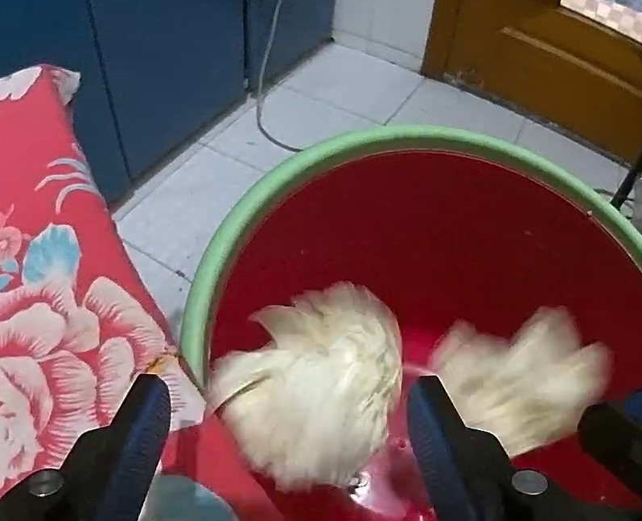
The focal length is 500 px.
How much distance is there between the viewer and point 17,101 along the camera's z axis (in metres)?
0.26

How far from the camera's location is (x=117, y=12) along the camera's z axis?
2.225 ft

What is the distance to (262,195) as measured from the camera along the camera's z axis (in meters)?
0.24

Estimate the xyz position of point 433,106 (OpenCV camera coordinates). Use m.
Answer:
(0.293, -0.397, 1.223)

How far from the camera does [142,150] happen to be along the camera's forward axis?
907 millimetres

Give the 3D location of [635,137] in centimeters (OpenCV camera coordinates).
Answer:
(83.0, -31.8, 108.5)

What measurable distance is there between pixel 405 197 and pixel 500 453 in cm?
22.4

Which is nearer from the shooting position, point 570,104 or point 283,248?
point 283,248

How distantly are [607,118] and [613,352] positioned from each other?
3.635ft

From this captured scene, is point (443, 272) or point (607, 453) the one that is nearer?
point (607, 453)

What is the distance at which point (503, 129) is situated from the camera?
1191mm

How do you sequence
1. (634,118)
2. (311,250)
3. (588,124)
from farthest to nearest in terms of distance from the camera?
(588,124), (634,118), (311,250)

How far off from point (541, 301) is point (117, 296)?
26.8 centimetres

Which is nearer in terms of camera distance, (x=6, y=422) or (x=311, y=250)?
(x=6, y=422)

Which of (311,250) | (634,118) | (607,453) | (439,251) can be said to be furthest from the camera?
(634,118)

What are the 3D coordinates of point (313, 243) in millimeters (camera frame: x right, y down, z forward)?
(-5, -10, 294)

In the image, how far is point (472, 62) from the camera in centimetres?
120.8

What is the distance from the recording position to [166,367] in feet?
0.54

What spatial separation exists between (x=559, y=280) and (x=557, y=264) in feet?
0.04

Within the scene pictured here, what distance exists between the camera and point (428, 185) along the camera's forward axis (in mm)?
291

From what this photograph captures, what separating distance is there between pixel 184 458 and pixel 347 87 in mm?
1216

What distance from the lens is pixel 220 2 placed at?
88.4 centimetres

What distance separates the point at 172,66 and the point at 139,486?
35.75 inches
